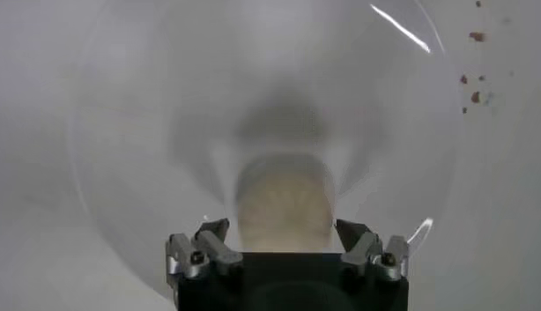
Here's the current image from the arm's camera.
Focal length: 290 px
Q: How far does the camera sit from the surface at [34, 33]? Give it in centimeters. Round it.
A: Approx. 23 centimeters.
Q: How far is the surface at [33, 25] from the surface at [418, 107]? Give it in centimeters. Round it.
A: Approx. 33 centimeters.
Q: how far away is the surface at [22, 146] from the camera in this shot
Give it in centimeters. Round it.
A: Approx. 24 centimeters.
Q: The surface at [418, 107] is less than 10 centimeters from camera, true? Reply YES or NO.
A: NO.
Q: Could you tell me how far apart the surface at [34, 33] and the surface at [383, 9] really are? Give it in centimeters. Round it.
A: Approx. 29 centimeters.
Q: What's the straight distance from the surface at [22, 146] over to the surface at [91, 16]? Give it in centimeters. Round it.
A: Approx. 12 centimeters.
